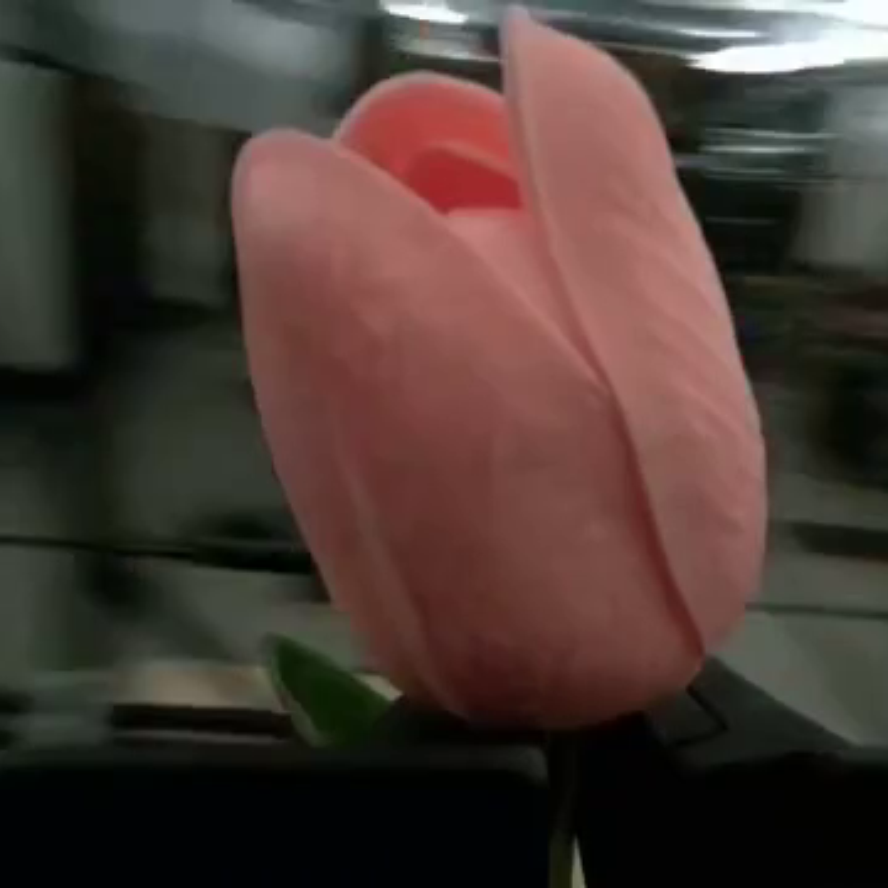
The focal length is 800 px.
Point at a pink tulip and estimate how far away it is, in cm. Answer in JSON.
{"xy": [506, 395], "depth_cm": 7.1}
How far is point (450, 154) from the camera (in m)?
0.087
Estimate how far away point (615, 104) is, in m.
0.081
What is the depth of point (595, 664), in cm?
7.2
